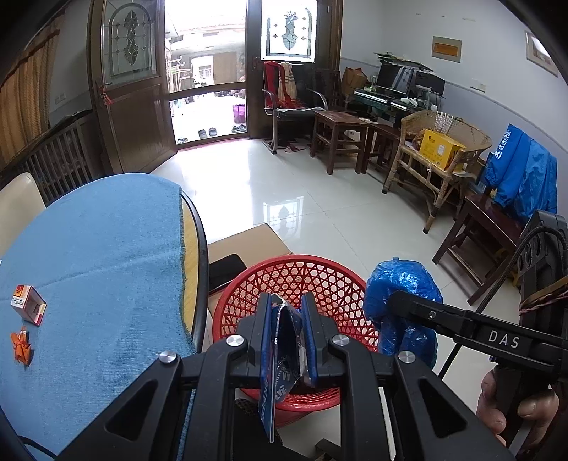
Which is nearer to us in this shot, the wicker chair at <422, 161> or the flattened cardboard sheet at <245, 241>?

the flattened cardboard sheet

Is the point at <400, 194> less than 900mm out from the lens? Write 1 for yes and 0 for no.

0

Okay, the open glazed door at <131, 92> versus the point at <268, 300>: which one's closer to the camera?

the point at <268, 300>

